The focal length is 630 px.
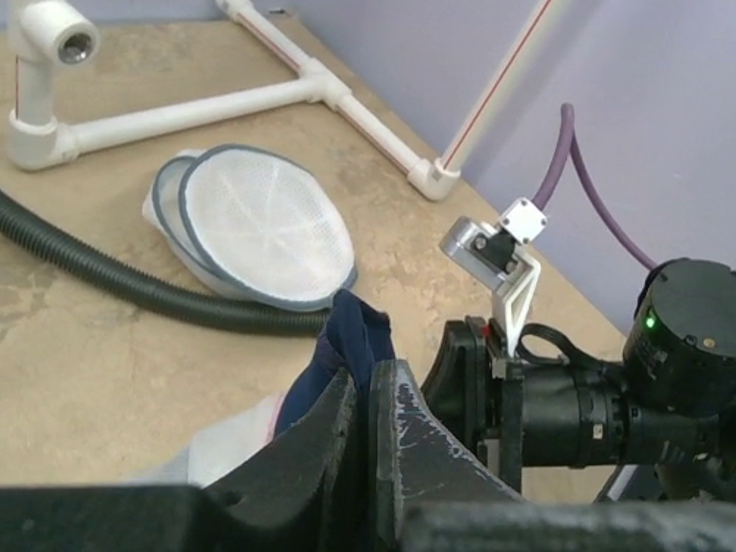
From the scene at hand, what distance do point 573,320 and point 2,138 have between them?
1.940 ft

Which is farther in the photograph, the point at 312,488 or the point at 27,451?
the point at 27,451

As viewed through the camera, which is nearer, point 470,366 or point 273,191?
point 470,366

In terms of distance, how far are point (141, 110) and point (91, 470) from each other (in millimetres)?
376

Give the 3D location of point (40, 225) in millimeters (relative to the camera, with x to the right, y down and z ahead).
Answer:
(-236, -37, 471)

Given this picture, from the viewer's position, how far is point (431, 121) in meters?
0.854

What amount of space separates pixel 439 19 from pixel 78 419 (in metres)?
0.632

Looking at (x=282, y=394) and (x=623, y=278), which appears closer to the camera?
(x=282, y=394)

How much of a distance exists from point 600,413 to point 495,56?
1.845ft

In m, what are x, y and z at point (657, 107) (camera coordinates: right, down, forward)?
(0.314, -0.183, 0.660)

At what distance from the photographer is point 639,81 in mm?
662

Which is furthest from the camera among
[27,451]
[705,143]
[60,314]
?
[705,143]

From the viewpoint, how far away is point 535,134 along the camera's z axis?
765mm

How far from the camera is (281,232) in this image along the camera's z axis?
0.549 metres

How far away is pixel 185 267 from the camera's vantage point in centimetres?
53.6

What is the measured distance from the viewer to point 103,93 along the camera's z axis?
0.634 m

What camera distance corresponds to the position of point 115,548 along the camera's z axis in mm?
34

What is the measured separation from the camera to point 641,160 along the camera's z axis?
689mm

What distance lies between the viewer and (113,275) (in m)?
0.477

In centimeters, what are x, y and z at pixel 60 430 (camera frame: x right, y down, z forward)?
(-19.3, 9.8, 41.3)

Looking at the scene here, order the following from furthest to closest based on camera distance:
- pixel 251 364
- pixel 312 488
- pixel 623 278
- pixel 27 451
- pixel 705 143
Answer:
pixel 623 278 → pixel 705 143 → pixel 251 364 → pixel 27 451 → pixel 312 488

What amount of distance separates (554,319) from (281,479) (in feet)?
2.156

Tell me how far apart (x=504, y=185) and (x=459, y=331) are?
518mm
